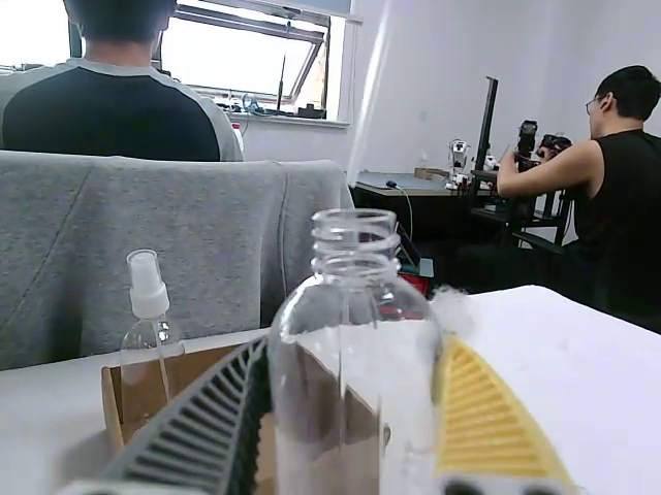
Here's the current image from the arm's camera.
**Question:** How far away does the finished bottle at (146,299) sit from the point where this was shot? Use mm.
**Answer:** 307 mm

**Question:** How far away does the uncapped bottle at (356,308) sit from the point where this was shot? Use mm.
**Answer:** 108 mm

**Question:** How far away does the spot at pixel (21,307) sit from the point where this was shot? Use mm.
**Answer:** 441 mm

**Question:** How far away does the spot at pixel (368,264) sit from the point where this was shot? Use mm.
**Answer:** 109 mm

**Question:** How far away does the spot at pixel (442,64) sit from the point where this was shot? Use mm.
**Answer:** 2635 mm

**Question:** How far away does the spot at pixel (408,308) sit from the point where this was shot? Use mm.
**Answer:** 112 mm

